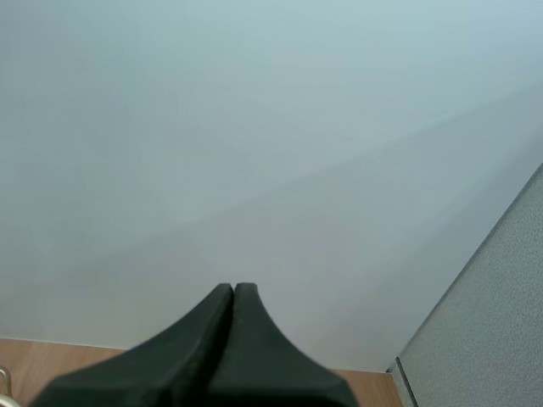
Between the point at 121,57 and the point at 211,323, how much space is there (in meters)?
0.33

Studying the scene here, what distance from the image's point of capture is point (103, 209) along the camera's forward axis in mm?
423

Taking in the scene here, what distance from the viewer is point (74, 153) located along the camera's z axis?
1.238ft

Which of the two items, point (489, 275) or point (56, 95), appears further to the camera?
point (489, 275)

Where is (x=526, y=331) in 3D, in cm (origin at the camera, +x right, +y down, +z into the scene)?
(33.3, 16.5, 42.9)

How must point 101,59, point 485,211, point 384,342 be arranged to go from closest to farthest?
point 101,59
point 485,211
point 384,342

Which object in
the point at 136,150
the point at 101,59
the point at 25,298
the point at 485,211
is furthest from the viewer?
the point at 25,298

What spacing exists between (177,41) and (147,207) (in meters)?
0.21

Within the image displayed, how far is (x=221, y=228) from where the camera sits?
44.8cm

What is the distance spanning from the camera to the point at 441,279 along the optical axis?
0.54 m

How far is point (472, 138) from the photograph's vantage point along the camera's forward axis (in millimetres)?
401

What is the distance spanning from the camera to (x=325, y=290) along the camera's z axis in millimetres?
530

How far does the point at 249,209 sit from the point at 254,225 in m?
0.03

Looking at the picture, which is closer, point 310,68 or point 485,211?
point 310,68

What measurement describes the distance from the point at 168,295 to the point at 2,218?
0.799 feet

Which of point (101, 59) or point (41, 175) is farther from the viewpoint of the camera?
point (41, 175)

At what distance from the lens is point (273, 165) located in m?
0.40

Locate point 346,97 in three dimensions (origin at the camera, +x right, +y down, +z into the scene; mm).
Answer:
(80, -120, 361)

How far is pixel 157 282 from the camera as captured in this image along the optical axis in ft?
1.64

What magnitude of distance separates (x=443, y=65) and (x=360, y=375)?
58.1 centimetres

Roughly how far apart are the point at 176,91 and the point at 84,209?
202 mm

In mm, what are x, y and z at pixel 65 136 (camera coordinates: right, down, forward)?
(-234, -79, 366)

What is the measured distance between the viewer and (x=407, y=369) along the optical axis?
2.073 feet
